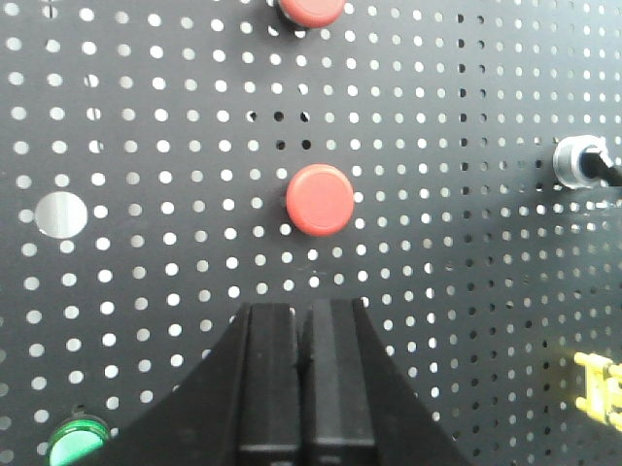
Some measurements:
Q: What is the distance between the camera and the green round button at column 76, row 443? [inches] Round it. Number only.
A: 9
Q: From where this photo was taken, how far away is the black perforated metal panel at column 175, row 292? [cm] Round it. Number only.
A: 25
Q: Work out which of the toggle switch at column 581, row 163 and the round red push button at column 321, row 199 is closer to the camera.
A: round red push button
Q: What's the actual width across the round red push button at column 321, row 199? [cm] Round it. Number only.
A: 4
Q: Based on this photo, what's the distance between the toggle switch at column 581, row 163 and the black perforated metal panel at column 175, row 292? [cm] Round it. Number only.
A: 28
